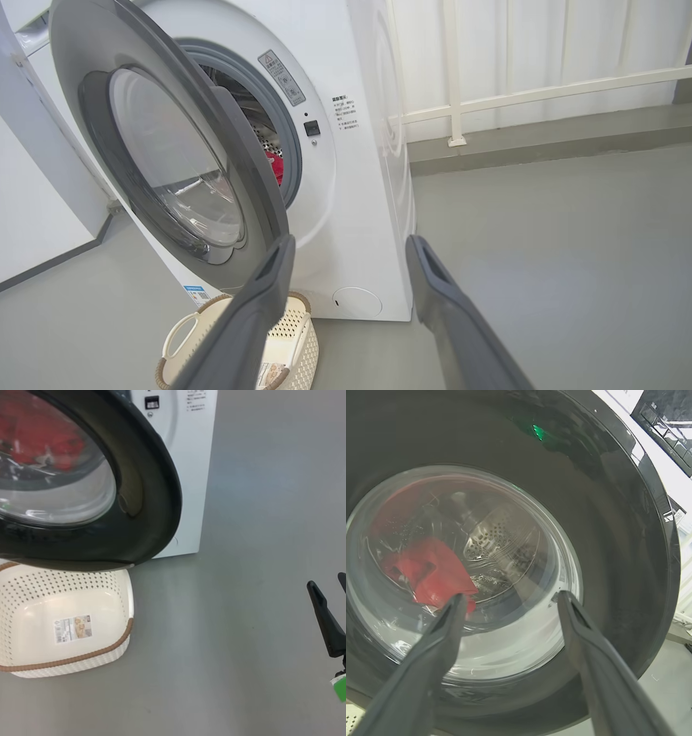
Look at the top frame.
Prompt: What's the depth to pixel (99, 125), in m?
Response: about 0.431 metres

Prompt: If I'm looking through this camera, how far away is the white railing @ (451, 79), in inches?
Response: about 36.4 inches

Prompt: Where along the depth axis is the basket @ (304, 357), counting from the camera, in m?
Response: about 0.462 metres

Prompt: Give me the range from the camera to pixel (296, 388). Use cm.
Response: about 43.2 centimetres

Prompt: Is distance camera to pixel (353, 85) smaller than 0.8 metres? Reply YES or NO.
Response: YES

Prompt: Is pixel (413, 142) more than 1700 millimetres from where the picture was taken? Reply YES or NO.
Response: NO

